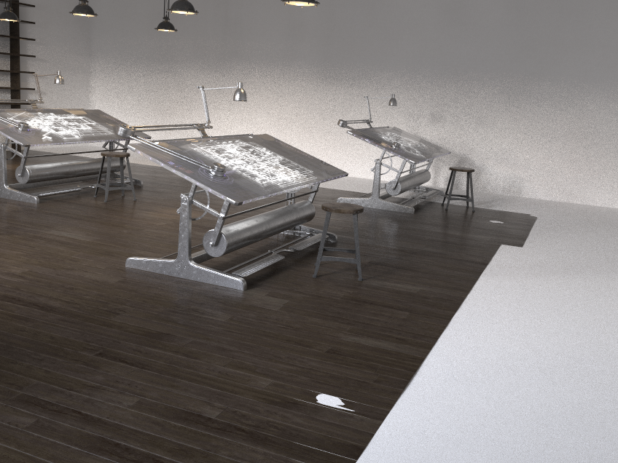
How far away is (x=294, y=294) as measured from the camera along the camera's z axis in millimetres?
4342

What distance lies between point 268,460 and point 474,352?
156 centimetres

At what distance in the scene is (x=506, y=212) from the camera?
8.12m

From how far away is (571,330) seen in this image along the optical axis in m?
4.01

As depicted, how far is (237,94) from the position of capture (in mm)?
5176

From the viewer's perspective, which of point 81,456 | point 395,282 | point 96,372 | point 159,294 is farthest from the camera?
point 395,282

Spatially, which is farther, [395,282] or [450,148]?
[450,148]

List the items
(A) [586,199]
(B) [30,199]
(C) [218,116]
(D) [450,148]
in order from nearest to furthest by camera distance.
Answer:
(B) [30,199]
(A) [586,199]
(D) [450,148]
(C) [218,116]

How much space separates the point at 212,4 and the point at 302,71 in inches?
82.3

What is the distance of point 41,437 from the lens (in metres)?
2.46

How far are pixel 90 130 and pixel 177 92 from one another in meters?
4.30

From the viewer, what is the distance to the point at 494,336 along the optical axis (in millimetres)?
3815

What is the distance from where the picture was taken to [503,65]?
9.40m

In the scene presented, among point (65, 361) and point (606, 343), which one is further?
point (606, 343)

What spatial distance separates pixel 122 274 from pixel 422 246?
2773mm

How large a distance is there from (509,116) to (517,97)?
28 cm

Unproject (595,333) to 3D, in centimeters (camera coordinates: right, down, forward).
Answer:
(176, 63, 398)

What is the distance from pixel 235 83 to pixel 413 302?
779cm

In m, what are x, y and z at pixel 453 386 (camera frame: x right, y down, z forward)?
(0.69, 0.75, 3.12)

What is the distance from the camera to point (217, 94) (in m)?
11.4

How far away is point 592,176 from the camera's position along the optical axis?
9.19 m

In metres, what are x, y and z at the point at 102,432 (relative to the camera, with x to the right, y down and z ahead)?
(-0.80, 0.77, 2.52)

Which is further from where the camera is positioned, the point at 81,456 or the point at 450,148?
the point at 450,148
